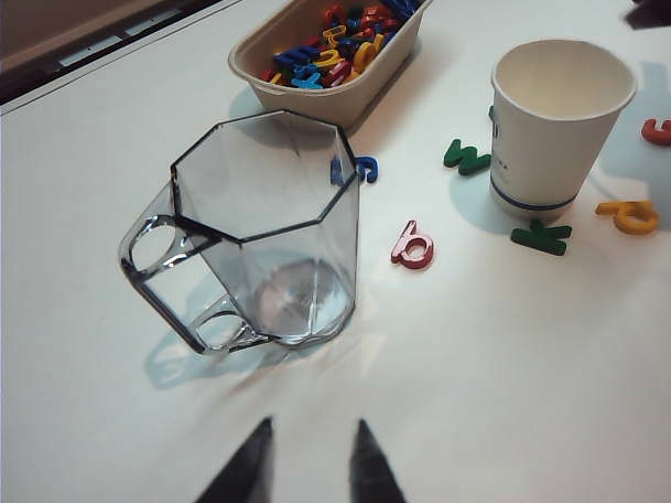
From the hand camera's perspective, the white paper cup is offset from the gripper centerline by 1.2 centimetres up.
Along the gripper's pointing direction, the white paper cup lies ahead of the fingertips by 24.2 centimetres.
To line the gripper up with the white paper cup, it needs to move 12.6 centimetres to the right.
